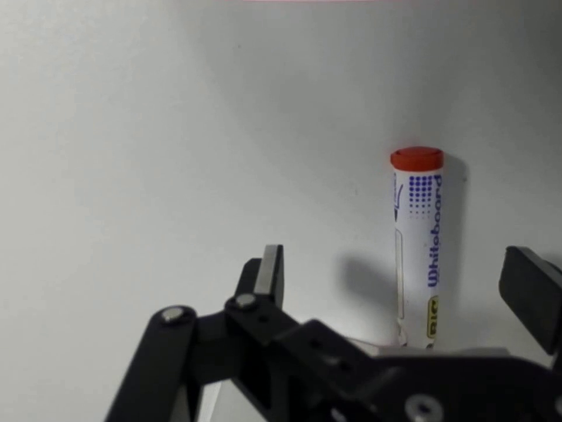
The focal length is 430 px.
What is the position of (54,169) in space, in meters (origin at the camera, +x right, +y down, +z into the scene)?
(-0.096, -0.018, 0.193)

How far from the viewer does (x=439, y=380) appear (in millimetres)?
89

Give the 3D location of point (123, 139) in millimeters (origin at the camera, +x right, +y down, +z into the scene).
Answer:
(-66, -30, 187)

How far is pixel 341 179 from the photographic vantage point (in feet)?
0.62

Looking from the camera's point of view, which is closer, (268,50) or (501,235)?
(268,50)

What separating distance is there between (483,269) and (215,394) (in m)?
0.15

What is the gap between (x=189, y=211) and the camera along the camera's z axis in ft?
0.65

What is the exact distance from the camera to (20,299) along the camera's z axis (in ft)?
0.71

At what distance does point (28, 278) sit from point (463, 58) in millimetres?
218

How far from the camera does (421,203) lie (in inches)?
7.01

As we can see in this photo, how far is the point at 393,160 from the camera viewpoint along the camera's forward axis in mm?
179

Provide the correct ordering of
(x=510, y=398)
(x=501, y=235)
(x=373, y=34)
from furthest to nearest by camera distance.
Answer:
1. (x=501, y=235)
2. (x=373, y=34)
3. (x=510, y=398)

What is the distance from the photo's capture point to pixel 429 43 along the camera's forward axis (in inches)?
6.62

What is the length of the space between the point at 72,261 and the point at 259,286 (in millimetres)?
120

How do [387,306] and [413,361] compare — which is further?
[387,306]

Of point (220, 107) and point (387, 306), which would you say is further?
point (387, 306)

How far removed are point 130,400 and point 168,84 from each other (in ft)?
0.42

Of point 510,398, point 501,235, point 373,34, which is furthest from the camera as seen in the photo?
point 501,235

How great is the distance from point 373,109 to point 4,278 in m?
0.19

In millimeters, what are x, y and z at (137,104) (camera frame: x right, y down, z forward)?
(-58, -44, 182)

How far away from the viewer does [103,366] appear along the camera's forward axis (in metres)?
0.23

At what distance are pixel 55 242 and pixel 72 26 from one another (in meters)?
0.09

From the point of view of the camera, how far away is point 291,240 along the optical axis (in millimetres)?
200
